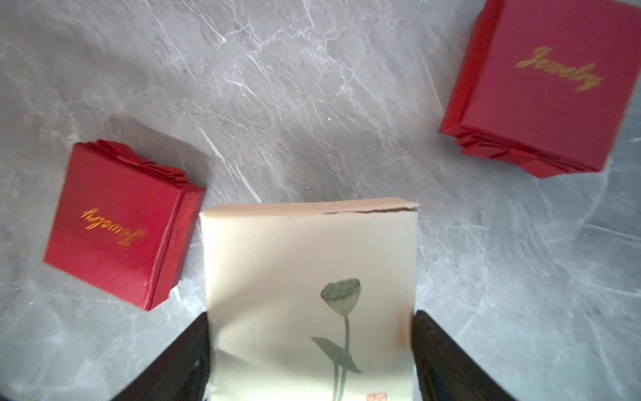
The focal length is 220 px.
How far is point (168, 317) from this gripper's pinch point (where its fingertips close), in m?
0.167

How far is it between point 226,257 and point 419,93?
0.166 metres

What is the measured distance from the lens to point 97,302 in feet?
0.650

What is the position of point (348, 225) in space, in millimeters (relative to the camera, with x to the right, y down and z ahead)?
(14, 11, 88)

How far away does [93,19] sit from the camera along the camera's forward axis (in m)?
0.181

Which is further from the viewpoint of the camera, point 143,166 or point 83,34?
point 83,34

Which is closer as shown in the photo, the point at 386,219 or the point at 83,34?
the point at 386,219

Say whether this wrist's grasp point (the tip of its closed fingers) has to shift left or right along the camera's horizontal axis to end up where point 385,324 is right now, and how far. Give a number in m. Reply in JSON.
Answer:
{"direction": "right", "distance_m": 0.028}

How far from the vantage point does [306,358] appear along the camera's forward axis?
91mm

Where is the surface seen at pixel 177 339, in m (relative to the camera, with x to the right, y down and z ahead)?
(-0.047, 0.046, 0.078)

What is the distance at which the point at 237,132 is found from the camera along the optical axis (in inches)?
7.02

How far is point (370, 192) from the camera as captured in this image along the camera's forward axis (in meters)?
0.174

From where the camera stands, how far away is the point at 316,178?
17.6 centimetres

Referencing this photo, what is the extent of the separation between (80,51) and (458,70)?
0.299 meters

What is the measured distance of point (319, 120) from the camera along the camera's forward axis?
0.568 ft

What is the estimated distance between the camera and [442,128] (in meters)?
0.157

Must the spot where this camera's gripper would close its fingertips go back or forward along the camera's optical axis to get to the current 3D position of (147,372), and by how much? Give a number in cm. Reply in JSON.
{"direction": "back", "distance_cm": 3.0}

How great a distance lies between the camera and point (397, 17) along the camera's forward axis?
164 millimetres

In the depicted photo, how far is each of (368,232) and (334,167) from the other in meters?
0.092

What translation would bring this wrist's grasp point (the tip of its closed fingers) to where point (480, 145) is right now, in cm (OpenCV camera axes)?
(10.1, -7.9, 4.1)

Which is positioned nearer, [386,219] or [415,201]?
[386,219]

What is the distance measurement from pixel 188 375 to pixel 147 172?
0.407 feet

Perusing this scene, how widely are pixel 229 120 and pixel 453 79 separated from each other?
17.1cm

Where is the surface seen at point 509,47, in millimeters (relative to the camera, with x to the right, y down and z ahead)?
(112, -78, 127)

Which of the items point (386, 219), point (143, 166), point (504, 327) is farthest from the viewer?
point (504, 327)

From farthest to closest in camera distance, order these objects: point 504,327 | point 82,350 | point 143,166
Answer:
1. point 82,350
2. point 504,327
3. point 143,166

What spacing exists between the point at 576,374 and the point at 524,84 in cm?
20.7
